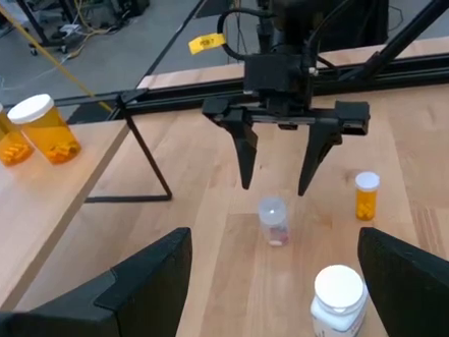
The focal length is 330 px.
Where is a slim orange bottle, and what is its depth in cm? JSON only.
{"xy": [34, 113], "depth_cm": 32.8}
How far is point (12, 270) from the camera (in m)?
0.270
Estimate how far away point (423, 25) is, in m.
0.502
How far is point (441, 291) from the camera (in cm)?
6.6
